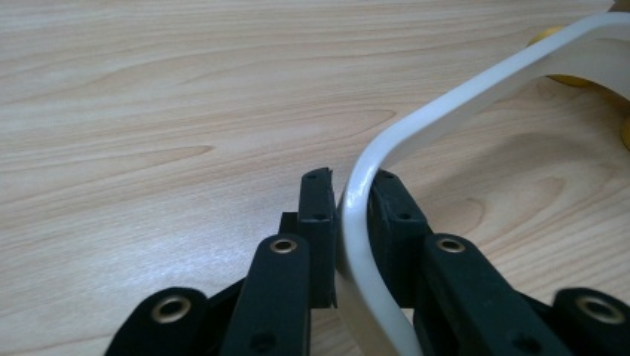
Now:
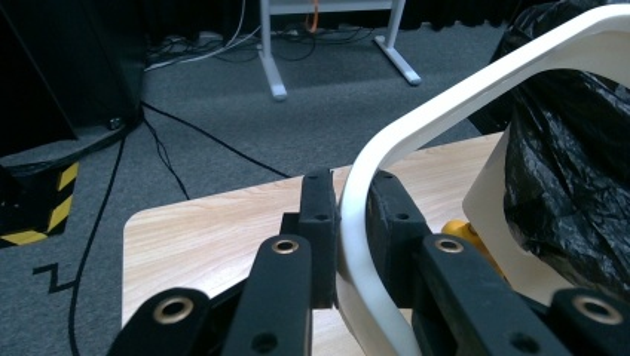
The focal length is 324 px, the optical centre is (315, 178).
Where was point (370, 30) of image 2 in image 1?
out of view
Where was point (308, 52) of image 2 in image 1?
out of view
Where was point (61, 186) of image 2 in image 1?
out of view
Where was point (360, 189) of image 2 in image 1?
moved
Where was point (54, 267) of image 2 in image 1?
out of view
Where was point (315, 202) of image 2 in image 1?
on the gripper
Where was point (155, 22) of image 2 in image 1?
out of view
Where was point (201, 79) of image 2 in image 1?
out of view
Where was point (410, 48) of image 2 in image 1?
out of view
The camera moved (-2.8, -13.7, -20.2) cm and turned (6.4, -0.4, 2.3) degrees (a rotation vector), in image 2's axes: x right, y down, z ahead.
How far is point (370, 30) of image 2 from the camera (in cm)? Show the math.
In image 1: out of view, so can't triangulate
Depth by eye: about 210.1 cm
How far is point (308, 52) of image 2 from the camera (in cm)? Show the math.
In image 1: out of view, so can't triangulate
Depth by eye: about 186.6 cm
